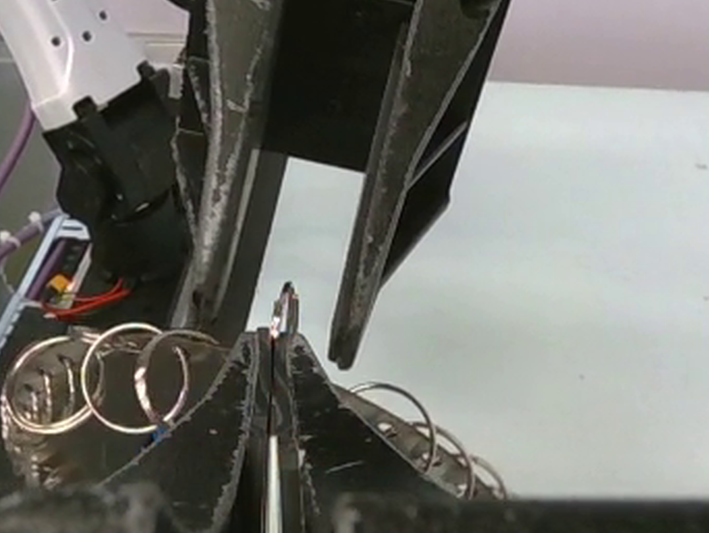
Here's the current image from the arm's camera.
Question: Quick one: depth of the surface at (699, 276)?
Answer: 57.3 centimeters.

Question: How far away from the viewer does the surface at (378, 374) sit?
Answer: 51.6 centimeters.

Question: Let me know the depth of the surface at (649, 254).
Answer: 58.7 centimeters.

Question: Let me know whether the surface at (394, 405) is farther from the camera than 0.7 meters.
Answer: No.

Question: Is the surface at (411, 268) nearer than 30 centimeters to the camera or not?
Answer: No.

